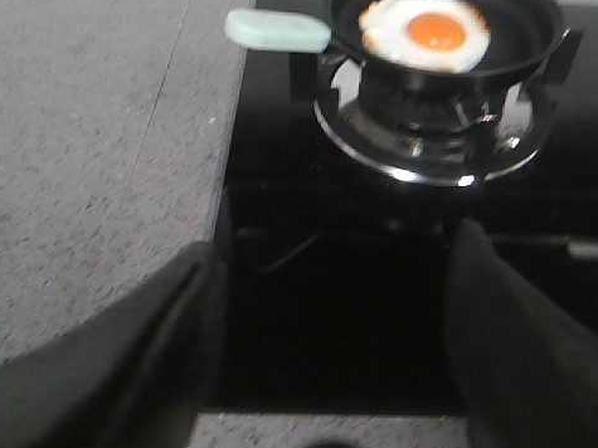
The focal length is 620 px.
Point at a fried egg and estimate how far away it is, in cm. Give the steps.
Location: (419, 27)
Edge pixels: (359, 18), (490, 36)
Span in the image = √((490 − 359)² + (36 − 18)²) = 132 px
Physical span ≈ 9.1 cm
Distance from the camera = focal length × physical span / span in the image = 620 × 9.1 / 132 = 42.7 cm
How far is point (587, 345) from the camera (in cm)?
8.4
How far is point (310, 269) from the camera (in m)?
0.361
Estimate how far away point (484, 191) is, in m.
0.413
